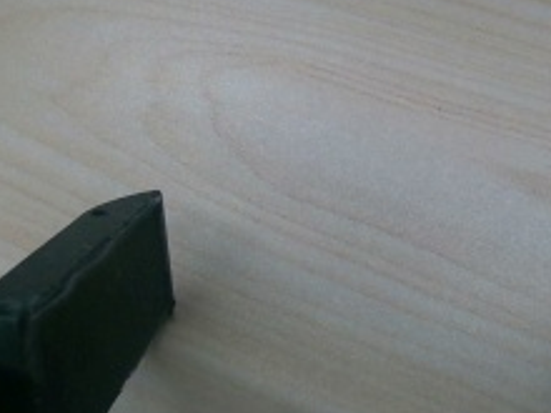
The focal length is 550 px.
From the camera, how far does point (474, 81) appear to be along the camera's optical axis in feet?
0.374

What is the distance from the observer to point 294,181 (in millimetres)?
110

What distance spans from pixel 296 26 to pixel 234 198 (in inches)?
1.83

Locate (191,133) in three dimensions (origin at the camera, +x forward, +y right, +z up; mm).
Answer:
(118, -17, 15)

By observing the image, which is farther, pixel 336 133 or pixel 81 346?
pixel 336 133

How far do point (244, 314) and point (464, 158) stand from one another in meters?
0.053

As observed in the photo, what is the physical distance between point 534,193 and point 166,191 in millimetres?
73

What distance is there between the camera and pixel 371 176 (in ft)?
0.354

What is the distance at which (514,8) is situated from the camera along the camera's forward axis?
0.398 feet

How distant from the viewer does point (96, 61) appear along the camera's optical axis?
0.131 m

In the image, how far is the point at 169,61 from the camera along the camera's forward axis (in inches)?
5.04

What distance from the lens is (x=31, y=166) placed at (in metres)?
0.120

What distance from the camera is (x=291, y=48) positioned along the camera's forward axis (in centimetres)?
12.5

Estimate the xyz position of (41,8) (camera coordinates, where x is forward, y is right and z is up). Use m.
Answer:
(0.141, -0.057, 0.049)

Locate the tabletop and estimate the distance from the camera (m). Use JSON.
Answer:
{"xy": [369, 131], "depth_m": 0.113}

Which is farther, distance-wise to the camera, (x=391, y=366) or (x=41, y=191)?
(x=41, y=191)

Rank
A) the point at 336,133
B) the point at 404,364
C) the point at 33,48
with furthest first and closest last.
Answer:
the point at 33,48, the point at 336,133, the point at 404,364
